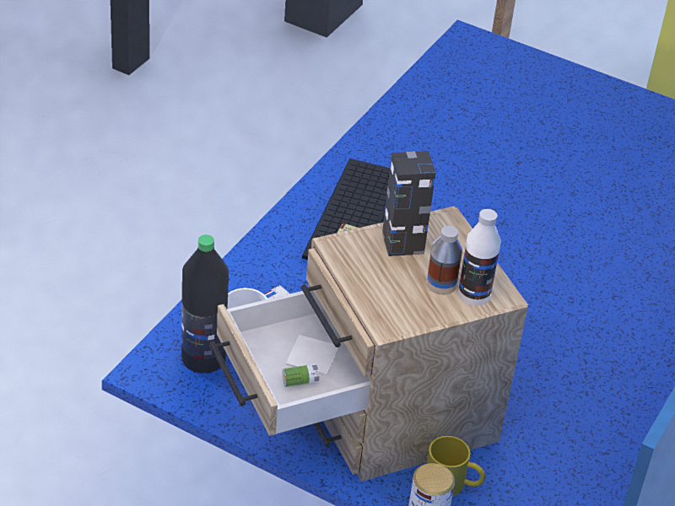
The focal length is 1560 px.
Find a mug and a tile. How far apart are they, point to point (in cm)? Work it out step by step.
Mug: pixel (455, 460), depth ~ 291.9 cm
Tile: pixel (312, 353), depth ~ 287.1 cm
Difference in the image plane ~ 33.4 cm
Depth difference = 291.9 - 287.1 = 4.8 cm
Total distance = sqrt(difference in the image plane**2 + depth difference**2) = sqrt(33.4**2 + 4.8**2) = 33.7 cm
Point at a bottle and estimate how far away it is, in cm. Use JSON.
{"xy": [202, 306], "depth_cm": 295.5}
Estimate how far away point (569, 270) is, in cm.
338.1
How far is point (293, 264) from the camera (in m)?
3.333
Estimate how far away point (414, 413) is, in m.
2.829
